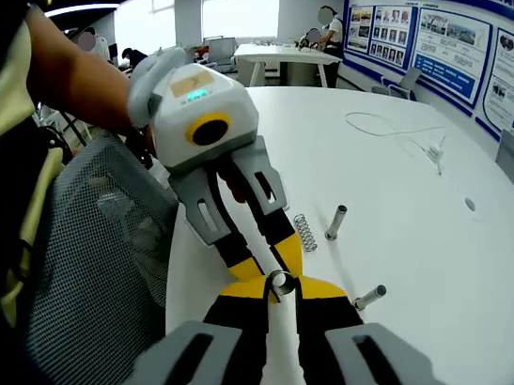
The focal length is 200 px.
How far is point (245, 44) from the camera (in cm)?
291.6
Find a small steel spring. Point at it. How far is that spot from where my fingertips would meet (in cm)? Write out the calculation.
Where the fingertips would meet: pixel (289, 275), depth ≈ 12.5 cm
Small steel spring: pixel (308, 240), depth ≈ 24.4 cm
Ahead = object depth − fingertip depth = 24.4 − 12.5 = 11.9 cm
Right of the fingertips ≈ 2.8 cm
Down from the fingertips ≈ 1.0 cm
Straight-line distance = √(ahead² + right² + down²) = √(11.9² + 2.8² + 1.0²) = 12.3 cm
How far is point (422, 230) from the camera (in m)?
0.265
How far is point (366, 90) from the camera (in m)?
3.196
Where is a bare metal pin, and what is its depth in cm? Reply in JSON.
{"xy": [331, 234], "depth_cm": 25.0}
